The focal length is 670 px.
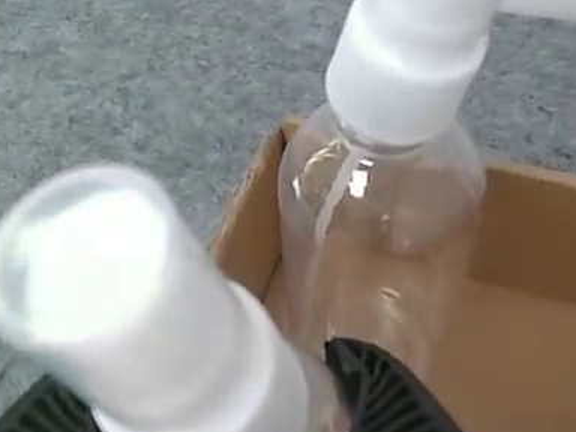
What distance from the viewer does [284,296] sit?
0.727ft

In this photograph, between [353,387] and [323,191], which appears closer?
[353,387]

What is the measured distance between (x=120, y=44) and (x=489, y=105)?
0.163 metres

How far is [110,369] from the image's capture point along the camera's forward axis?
6.6cm

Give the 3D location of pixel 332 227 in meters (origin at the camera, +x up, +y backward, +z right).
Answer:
(-0.002, -0.144, 0.009)

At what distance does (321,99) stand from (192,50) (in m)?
0.066

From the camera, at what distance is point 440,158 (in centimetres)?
13.4

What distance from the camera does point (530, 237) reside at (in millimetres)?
202

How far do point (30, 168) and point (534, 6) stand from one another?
0.227 metres

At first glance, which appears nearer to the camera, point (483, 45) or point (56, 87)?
point (483, 45)

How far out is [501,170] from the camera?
18.5cm

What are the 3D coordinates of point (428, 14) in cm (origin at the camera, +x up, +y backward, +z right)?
(3.0, -10.2, 2.1)

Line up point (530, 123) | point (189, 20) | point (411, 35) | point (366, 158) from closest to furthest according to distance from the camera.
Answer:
point (411, 35)
point (366, 158)
point (530, 123)
point (189, 20)

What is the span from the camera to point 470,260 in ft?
0.706

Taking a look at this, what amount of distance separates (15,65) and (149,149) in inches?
3.30

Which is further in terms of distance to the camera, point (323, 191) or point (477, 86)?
point (477, 86)

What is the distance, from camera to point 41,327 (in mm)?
63

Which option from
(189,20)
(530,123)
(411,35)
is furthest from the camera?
(189,20)

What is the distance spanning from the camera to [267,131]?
0.272m

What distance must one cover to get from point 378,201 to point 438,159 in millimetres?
14

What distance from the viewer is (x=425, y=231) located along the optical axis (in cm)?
14.2

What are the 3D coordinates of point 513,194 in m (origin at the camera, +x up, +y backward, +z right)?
(0.006, -0.190, 0.062)
